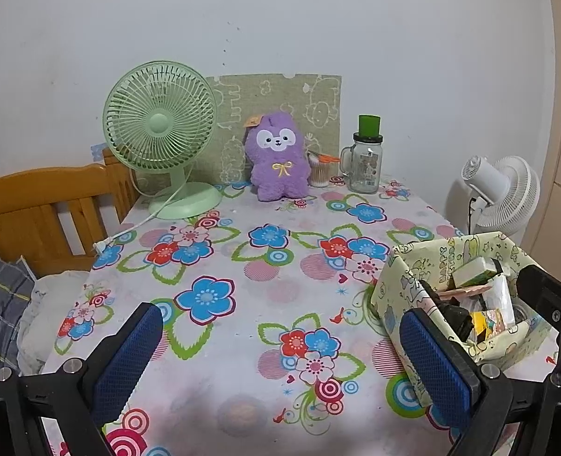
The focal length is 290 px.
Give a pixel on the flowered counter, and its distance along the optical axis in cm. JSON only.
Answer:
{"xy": [230, 271], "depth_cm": 42.7}

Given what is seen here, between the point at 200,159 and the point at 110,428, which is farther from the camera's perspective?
the point at 200,159

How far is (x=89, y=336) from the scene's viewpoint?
0.296 m

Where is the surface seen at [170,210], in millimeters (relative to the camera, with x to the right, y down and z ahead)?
(-238, -37, 584)

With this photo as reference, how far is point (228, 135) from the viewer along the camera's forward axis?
700 millimetres

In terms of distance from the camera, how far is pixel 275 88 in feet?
2.167

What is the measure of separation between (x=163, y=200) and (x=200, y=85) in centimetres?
27.3

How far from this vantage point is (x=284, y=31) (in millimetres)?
589

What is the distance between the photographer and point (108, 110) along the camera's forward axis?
414 millimetres

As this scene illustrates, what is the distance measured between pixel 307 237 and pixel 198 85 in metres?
0.336

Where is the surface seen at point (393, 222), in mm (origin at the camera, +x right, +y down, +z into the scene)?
(229, -11, 549)

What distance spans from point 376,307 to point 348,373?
0.095m

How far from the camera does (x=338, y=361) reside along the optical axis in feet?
0.926

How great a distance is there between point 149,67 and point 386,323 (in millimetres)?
531

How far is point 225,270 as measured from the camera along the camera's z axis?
43.0cm

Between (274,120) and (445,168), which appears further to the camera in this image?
(445,168)

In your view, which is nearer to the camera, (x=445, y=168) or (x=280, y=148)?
(x=280, y=148)

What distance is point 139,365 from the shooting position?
0.086m
